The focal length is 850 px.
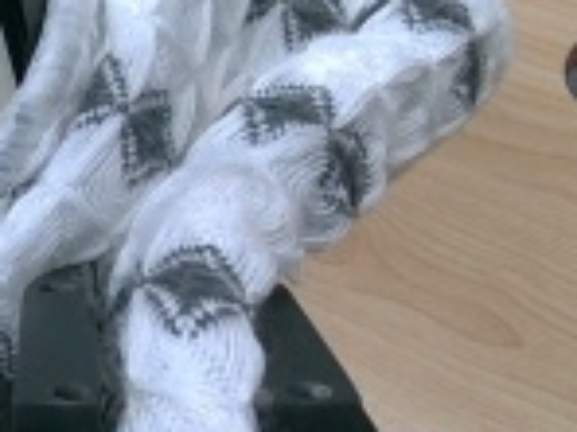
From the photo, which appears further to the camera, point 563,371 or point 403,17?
point 563,371

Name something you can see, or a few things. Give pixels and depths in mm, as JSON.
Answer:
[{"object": "white patterned cloth", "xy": [192, 216], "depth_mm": 90}]

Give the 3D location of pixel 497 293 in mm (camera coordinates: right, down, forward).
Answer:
(56, 22, 255)

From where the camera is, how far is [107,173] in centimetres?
9.6

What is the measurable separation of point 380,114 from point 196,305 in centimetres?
3.6

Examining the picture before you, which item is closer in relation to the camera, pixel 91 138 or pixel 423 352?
pixel 91 138

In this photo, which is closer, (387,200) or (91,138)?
(91,138)

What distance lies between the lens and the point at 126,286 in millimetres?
89

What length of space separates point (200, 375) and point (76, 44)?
0.144ft

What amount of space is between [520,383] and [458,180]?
0.225 feet

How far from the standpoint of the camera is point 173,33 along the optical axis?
0.102 m

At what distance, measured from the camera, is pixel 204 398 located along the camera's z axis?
77 mm

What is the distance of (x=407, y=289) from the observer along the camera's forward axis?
258mm

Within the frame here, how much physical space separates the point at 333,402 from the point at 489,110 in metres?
0.227

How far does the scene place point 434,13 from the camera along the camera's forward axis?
116mm

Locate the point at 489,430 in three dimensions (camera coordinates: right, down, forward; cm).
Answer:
(5.0, 5.6, 23.2)

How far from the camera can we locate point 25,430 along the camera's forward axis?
0.243ft

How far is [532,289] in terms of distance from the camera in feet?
0.837
